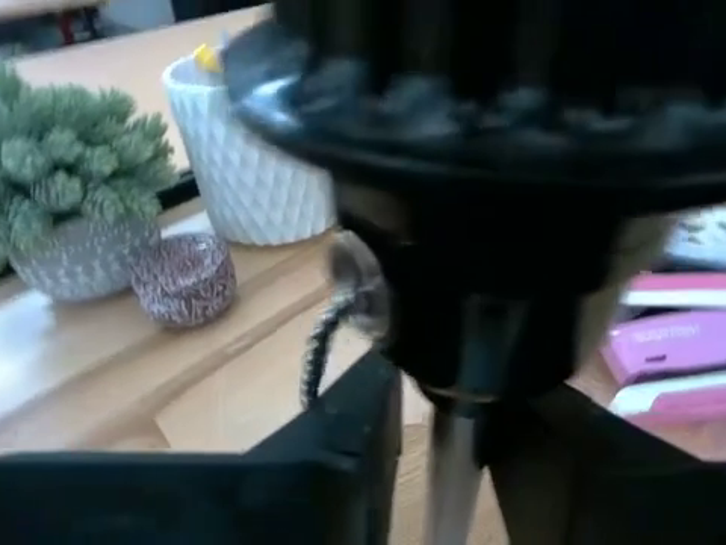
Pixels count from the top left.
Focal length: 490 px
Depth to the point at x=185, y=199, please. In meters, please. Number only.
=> 0.452
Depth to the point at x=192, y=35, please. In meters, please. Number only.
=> 1.025
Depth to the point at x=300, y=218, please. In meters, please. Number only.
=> 0.370
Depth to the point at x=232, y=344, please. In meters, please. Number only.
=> 0.304
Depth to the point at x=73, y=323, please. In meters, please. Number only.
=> 0.329
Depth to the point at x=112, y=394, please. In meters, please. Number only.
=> 0.280
